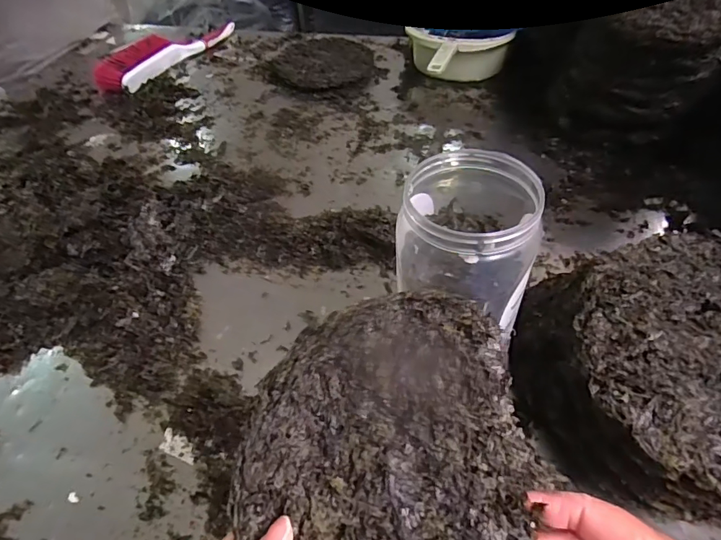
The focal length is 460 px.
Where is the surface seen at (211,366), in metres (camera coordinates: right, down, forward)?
(-0.169, 0.110, 0.527)

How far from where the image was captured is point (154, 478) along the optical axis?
45.0 cm

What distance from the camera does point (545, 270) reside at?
585 millimetres

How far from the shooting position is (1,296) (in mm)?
583

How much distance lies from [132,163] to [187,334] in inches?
15.71

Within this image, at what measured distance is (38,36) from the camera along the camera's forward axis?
1048 mm

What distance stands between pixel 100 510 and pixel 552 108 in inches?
31.11

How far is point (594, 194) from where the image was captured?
0.67 metres

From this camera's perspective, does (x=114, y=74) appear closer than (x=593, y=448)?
No

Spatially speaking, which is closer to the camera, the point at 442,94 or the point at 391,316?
the point at 391,316

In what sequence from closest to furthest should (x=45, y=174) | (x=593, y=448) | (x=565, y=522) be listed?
(x=565, y=522), (x=593, y=448), (x=45, y=174)

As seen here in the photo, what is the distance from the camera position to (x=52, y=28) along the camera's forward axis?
107.3cm

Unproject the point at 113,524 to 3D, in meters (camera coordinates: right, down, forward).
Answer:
(-0.227, 0.233, 0.425)

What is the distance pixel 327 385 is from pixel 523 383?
29.0cm

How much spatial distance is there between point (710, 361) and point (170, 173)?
75.9 cm

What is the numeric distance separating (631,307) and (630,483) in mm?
136

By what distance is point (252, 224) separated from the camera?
65.3 centimetres

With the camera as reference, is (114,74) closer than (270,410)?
No

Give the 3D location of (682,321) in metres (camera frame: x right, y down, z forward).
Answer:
(0.250, 0.040, 0.360)

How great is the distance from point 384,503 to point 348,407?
52mm

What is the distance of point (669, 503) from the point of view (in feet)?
1.14

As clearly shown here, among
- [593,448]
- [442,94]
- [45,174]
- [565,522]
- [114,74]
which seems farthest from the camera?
[114,74]

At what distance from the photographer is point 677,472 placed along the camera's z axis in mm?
306
